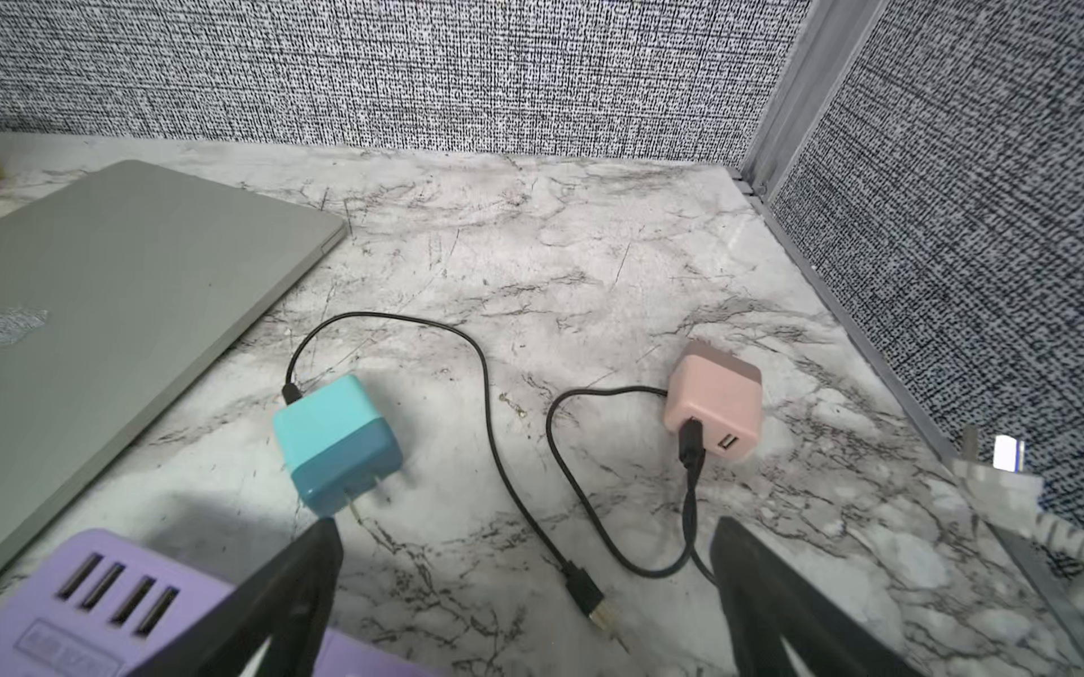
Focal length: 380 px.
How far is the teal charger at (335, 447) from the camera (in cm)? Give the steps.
Real size ≈ 5.0 cm
Opposite edges: (301, 397), (364, 491)
Size in pixels = √((364 - 301)² + (491 - 397)²) = 113 px
Distance from the camera = focal length · real size / size in pixels = 380 · 5.0 / 113 = 16.8 cm
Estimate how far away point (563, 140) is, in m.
0.407
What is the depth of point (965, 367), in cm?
26.9
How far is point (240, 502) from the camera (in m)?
0.176
